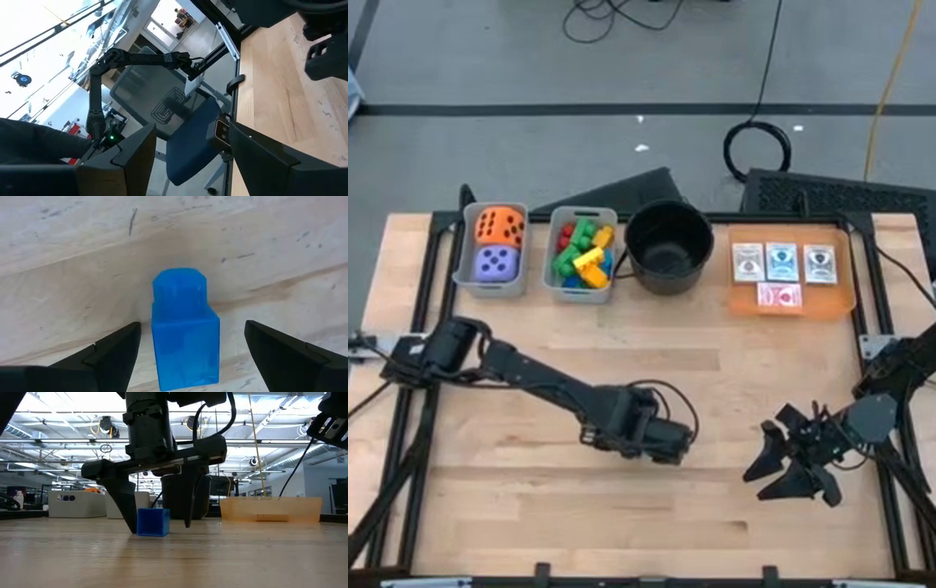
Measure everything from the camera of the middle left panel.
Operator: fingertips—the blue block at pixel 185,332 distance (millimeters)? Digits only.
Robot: 26
